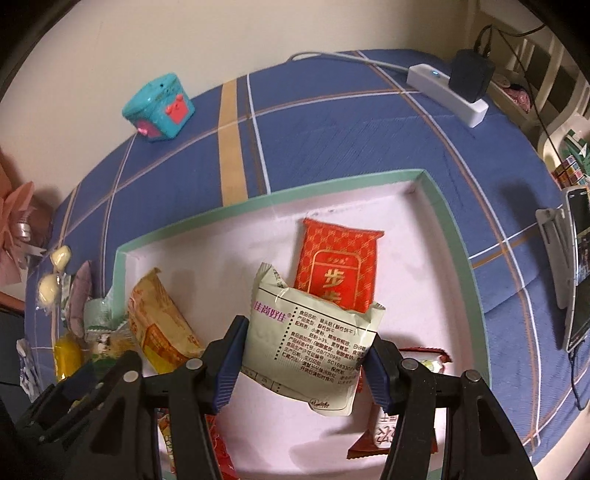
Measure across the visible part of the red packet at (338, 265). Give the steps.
Actual size ≈ 5.4 cm
Endpoints: (298, 258), (375, 272)
Size in pixels = √((375 − 298)² + (272 − 258)²) = 78 px
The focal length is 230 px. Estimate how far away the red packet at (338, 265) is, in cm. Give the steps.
Depth = focal length × actual size ÷ size in pixels = 230 × 5.4 ÷ 78 = 15.9 cm
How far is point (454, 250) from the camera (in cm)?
13.3
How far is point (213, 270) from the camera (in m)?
0.182
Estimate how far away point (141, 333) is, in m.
0.130
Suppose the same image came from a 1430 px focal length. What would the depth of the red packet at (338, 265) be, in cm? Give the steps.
Depth = focal length × actual size ÷ size in pixels = 1430 × 5.4 ÷ 78 = 99.0 cm
